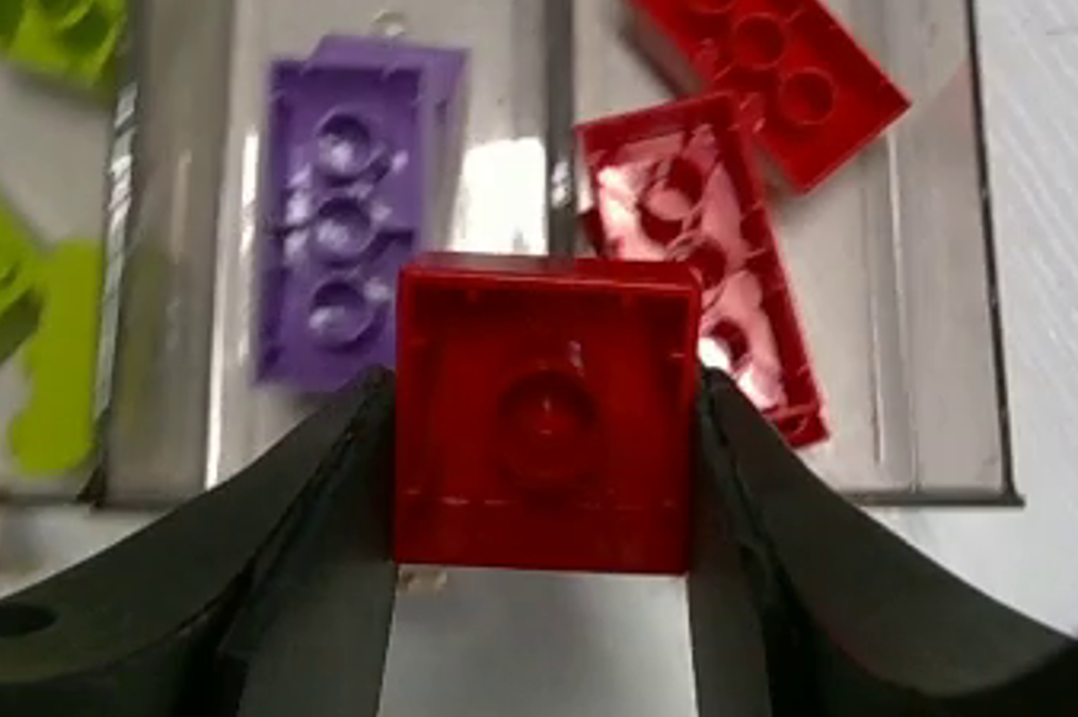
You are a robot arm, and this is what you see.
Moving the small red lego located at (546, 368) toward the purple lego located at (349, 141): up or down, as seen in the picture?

up

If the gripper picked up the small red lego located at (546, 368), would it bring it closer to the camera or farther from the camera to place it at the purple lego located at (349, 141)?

farther

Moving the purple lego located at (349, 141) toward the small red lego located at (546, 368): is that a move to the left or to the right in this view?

right

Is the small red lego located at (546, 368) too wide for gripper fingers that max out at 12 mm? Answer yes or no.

yes

